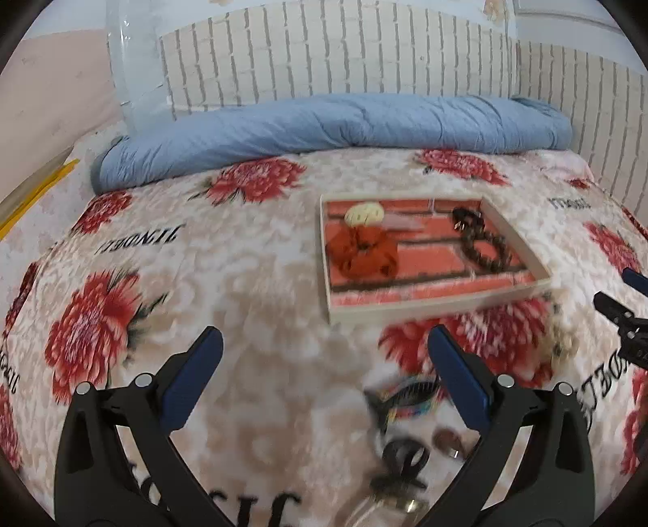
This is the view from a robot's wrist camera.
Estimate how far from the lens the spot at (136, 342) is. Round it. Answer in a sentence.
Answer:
It's about 25 cm away.
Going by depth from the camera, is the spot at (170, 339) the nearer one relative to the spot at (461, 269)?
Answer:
yes
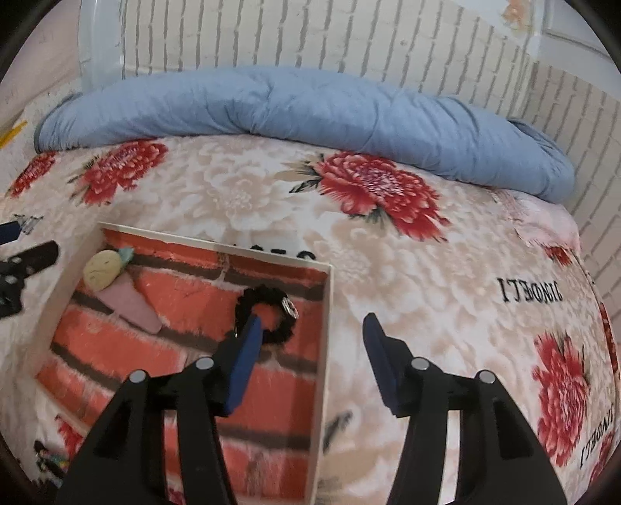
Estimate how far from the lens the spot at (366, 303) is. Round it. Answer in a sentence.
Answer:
It's about 26 cm away.
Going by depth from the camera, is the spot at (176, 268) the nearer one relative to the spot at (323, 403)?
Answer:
no
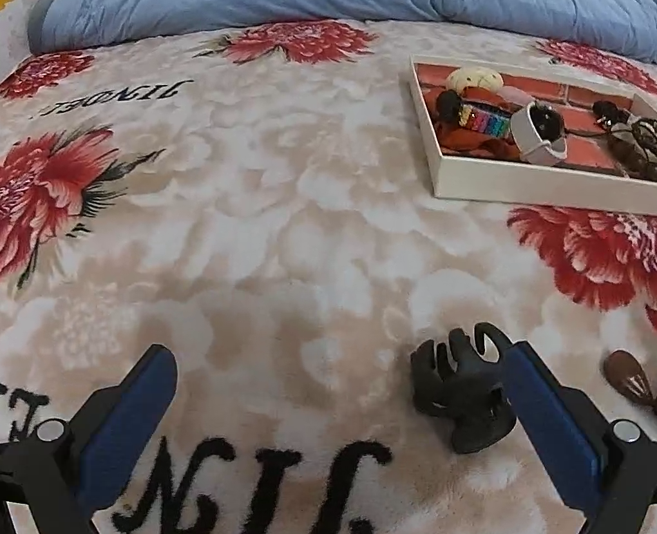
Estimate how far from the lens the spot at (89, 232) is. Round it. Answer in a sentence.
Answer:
It's about 25 cm away.
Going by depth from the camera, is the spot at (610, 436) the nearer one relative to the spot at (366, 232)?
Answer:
yes
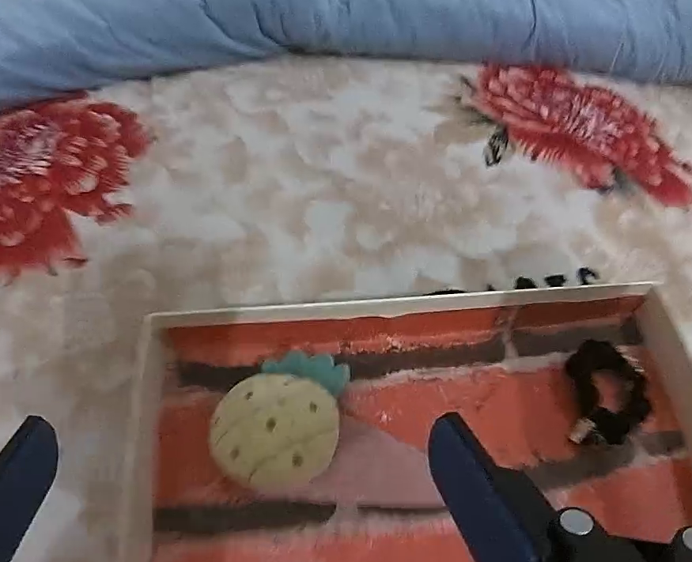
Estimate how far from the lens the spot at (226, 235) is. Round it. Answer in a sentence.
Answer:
It's about 33 cm away.
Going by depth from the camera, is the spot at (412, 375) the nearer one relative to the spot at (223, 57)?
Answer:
yes
